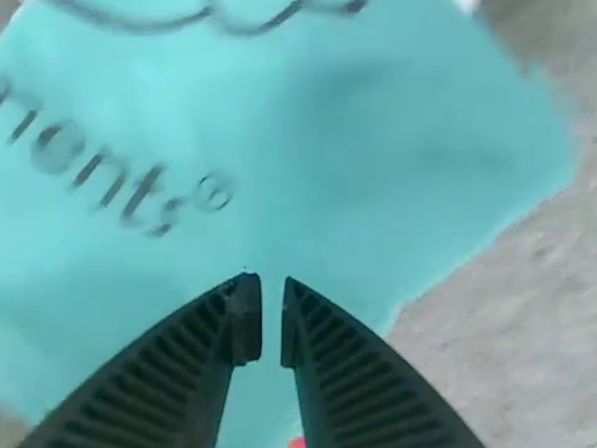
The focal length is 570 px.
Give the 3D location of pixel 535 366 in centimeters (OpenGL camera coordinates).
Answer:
(10.7, -6.4, -26.2)

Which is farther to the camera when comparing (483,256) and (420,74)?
(483,256)

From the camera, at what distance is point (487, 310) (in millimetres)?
251

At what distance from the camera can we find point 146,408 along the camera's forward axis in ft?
0.298

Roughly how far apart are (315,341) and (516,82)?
145 mm

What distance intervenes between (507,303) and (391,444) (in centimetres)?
18.4

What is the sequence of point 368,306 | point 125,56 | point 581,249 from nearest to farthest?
point 125,56
point 368,306
point 581,249

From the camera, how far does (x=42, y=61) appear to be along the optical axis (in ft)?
0.598

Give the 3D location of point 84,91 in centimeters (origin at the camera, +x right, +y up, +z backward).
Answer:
(-7.0, 4.3, -18.6)

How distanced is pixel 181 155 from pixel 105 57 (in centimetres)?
4.0

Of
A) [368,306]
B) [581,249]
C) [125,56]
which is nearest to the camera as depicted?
[125,56]

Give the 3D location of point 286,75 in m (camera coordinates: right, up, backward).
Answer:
(-0.004, 0.052, -0.198)

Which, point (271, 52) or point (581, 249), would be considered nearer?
point (271, 52)

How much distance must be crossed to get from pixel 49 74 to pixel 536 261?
0.205 m

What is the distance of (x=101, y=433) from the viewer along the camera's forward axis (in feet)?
0.278

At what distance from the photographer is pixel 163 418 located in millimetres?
90

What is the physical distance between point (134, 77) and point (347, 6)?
3.07 inches

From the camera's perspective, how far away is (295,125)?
0.202 meters

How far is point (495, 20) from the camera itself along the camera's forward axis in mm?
214

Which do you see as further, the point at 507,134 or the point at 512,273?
the point at 512,273

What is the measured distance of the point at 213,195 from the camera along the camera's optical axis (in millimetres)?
202

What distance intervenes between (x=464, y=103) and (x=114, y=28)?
125mm

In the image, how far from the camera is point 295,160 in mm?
204
